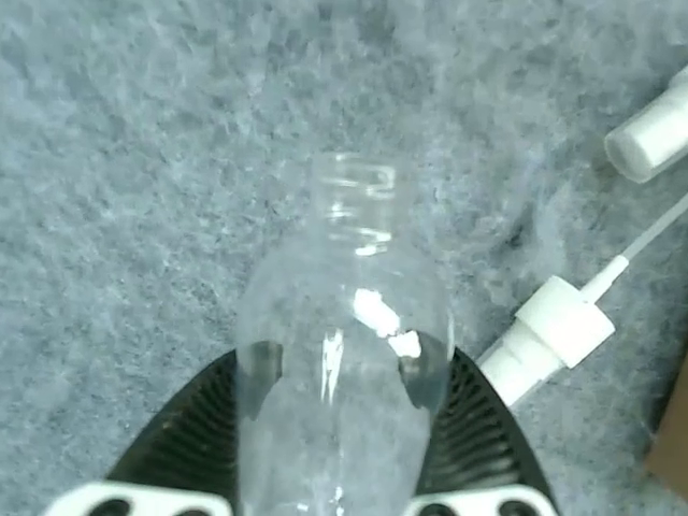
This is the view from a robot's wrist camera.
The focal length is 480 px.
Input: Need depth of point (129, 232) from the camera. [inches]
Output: I'd estimate 5 inches.
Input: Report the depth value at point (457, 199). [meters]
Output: About 0.15 meters from the camera.
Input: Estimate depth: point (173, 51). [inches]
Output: Point (173, 51) sits about 5 inches away.
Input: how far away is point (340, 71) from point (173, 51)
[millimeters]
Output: Just about 45 millimeters.
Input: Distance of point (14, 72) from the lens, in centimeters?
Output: 13 centimeters, roughly.
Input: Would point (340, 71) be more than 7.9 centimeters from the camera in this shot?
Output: yep
